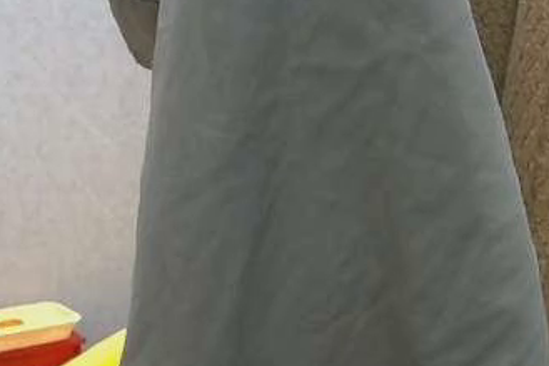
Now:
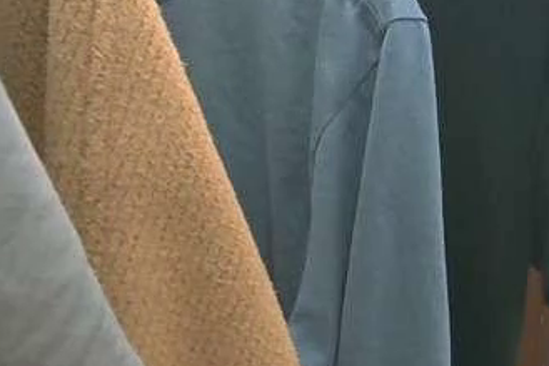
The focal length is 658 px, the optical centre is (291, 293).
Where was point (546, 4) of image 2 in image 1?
out of view
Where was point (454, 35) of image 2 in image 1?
out of view
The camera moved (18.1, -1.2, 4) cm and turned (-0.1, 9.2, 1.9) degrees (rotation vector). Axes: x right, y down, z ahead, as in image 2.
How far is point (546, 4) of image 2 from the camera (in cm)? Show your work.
Match in image 1: out of view, so can't triangulate
Depth ~ 47.5 cm
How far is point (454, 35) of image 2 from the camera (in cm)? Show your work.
Match in image 1: out of view, so can't triangulate
Depth ~ 49.6 cm
